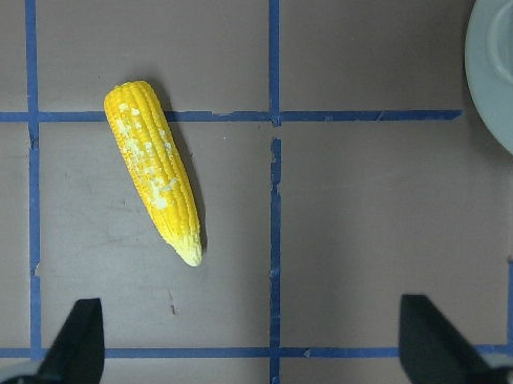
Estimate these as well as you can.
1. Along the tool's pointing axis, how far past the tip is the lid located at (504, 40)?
24.3 cm
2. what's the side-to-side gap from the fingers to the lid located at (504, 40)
22.1 cm to the right
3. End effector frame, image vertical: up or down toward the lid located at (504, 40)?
Up
